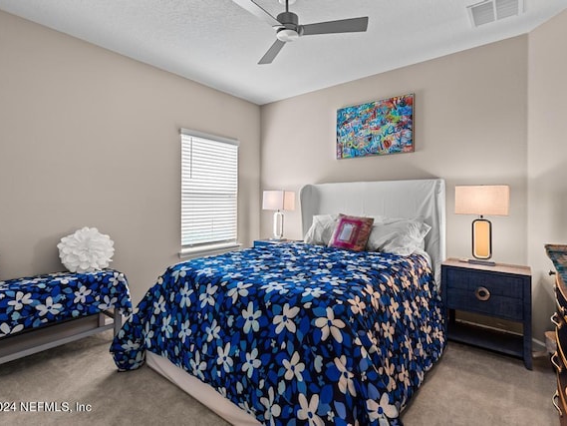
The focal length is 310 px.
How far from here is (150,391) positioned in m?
2.02

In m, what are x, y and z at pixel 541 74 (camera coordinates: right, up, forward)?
(2.12, 1.14, 2.48)

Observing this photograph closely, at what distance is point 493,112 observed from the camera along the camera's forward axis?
280 centimetres

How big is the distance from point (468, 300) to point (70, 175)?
362cm

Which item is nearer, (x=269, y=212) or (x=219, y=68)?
(x=219, y=68)

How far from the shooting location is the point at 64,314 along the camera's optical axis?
95.5 inches

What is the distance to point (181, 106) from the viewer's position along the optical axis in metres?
3.77

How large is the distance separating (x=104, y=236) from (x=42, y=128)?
3.42 feet

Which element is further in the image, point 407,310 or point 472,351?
point 472,351

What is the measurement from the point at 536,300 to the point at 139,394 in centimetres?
314

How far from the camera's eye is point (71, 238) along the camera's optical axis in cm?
277

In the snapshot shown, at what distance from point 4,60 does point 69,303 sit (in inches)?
78.1

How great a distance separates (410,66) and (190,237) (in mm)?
3188

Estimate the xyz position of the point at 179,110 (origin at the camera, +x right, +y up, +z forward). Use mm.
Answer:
(-1215, 1209, 3745)

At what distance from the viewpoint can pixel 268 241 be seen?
13.1 ft

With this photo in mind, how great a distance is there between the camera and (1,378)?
2.24 metres

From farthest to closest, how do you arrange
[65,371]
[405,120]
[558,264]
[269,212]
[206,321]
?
[269,212]
[405,120]
[65,371]
[206,321]
[558,264]

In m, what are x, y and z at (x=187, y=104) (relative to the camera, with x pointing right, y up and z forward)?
(-1.15, 1.31, 3.83)

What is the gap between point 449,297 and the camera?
2.58 m

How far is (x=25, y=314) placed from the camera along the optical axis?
7.41ft

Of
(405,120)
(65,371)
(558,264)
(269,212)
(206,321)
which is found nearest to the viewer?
(558,264)

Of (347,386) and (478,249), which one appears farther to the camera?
(478,249)

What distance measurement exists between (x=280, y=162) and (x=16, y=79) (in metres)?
2.87
